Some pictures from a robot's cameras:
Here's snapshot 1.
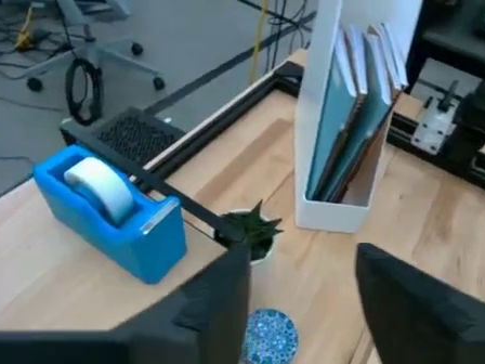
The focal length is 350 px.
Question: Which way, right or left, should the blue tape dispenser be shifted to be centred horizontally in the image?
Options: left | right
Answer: right

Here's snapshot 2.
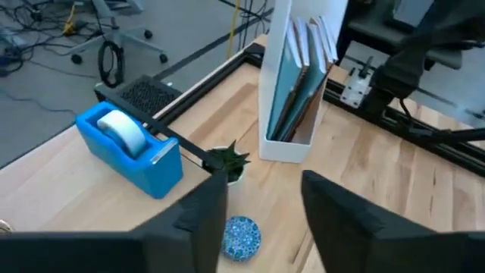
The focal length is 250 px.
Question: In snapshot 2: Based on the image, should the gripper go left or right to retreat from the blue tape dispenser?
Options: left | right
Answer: right

